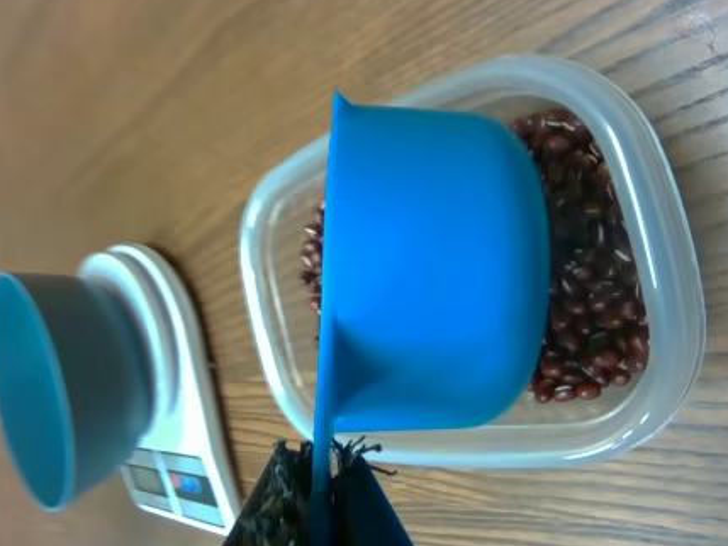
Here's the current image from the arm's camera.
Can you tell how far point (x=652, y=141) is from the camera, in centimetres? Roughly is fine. approximately 14 centimetres
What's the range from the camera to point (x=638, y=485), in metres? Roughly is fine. approximately 0.21 metres
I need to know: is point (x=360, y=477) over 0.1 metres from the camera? no
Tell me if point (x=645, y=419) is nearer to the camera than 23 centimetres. yes
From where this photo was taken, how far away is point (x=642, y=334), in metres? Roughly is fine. approximately 0.16 metres
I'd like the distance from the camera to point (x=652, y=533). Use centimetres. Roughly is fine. approximately 21 centimetres
